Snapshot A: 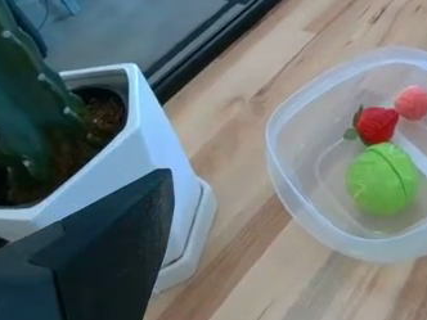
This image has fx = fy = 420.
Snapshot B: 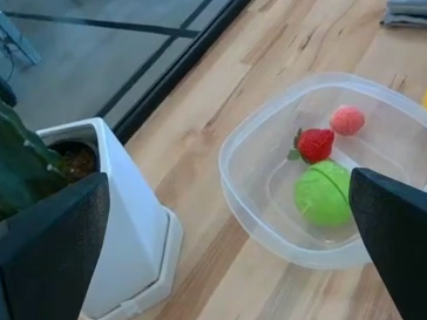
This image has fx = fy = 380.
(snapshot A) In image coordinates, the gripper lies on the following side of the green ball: left.
